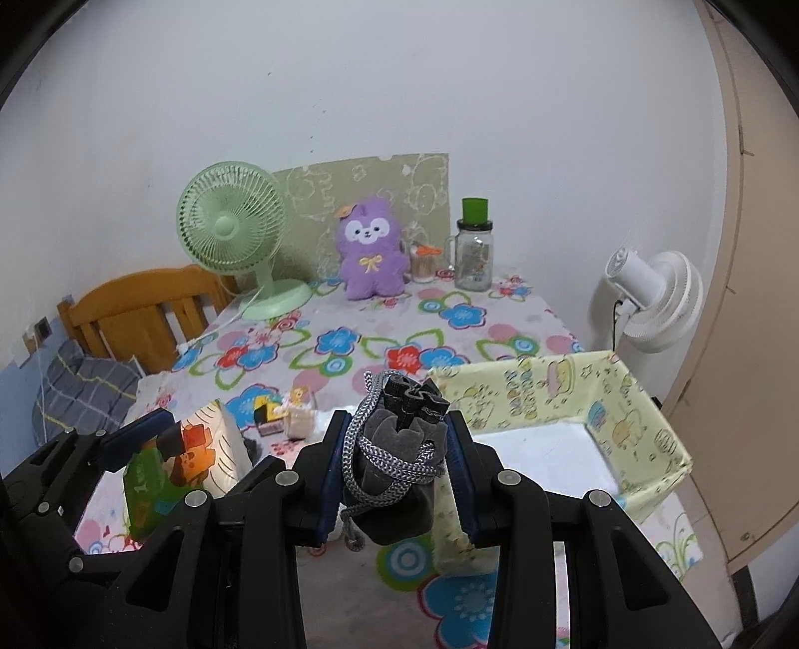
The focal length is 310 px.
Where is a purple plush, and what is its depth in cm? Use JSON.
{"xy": [367, 237], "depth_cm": 59.4}
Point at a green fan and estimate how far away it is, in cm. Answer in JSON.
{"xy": [231, 210], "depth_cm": 43.2}
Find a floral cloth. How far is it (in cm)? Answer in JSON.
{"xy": [370, 598], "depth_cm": 17.9}
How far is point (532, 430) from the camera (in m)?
0.295
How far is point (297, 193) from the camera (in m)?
0.630
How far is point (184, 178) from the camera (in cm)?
56.9
